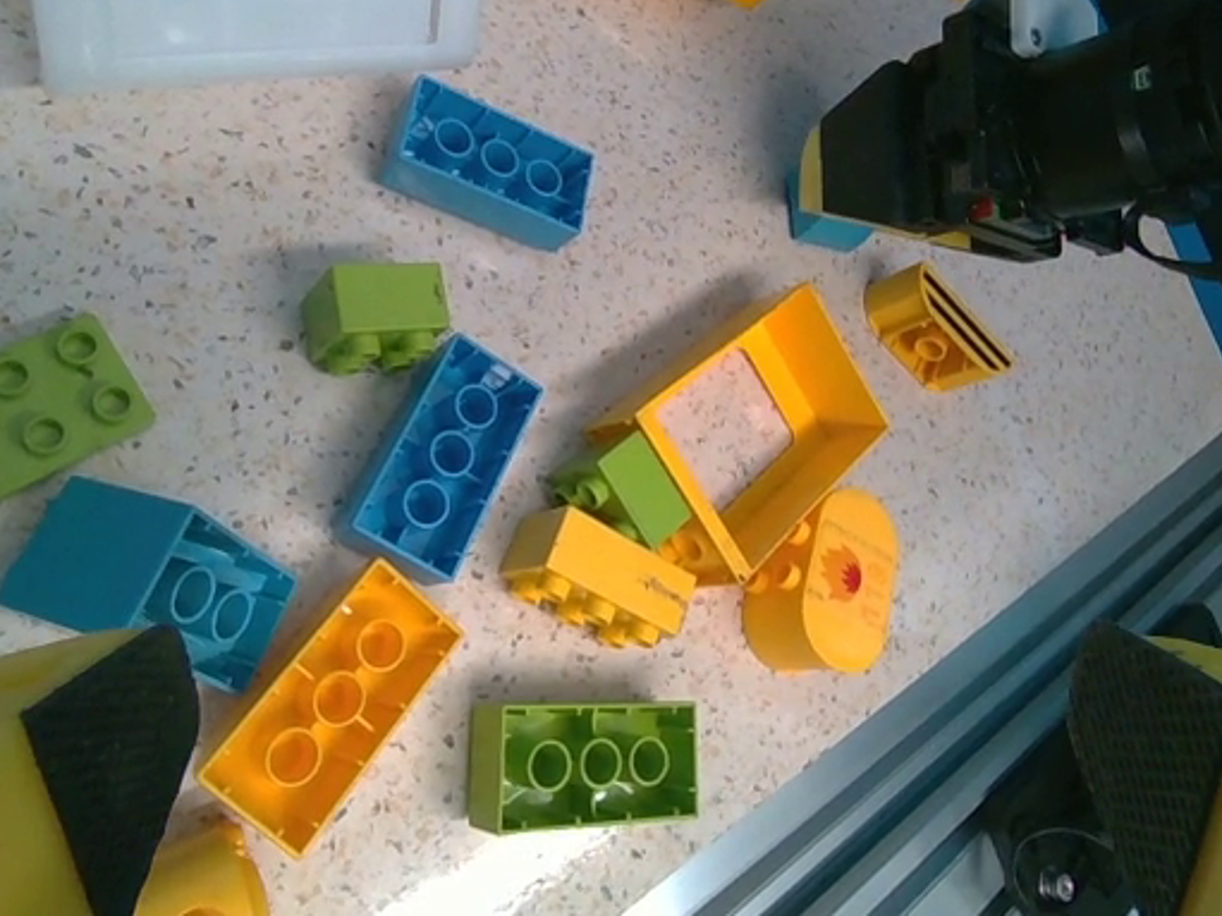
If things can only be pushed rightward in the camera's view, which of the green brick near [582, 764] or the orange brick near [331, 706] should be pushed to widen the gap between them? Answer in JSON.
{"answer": "the green brick"}
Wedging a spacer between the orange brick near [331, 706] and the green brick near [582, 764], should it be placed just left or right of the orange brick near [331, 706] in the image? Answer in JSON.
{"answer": "right"}
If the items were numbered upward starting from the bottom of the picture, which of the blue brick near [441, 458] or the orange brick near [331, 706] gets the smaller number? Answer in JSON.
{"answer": "the orange brick"}
